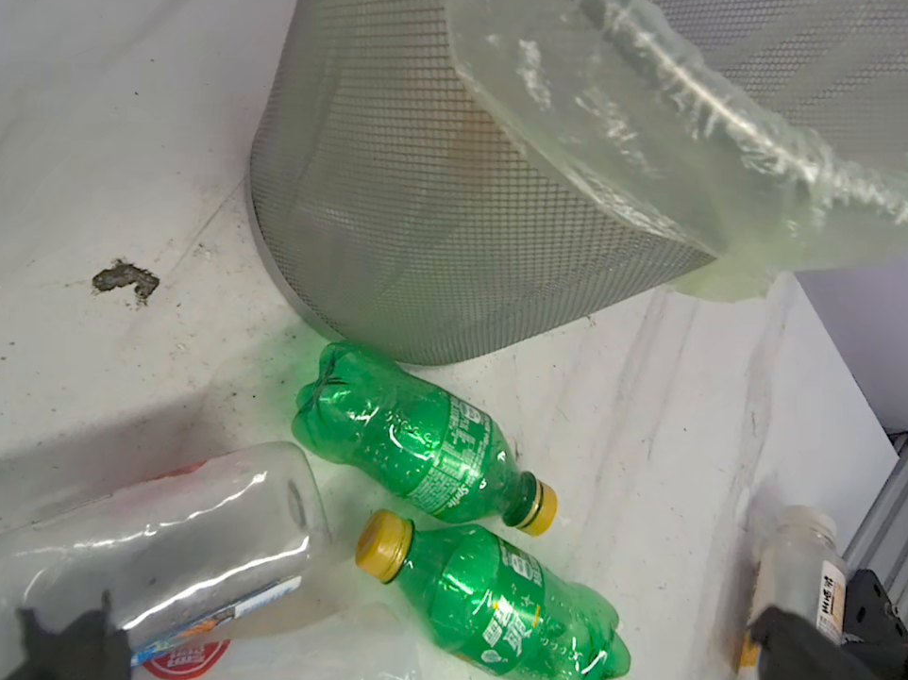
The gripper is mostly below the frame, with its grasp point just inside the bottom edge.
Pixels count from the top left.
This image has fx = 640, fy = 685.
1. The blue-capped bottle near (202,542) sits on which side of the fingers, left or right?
Left.
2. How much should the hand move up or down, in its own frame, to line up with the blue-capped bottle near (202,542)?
Down by 12.2 centimeters.
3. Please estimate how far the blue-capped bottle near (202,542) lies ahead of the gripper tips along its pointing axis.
13.1 centimeters.
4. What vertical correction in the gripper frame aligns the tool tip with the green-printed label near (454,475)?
Down by 14.8 centimeters.
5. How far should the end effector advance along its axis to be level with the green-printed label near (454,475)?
19.7 centimeters.
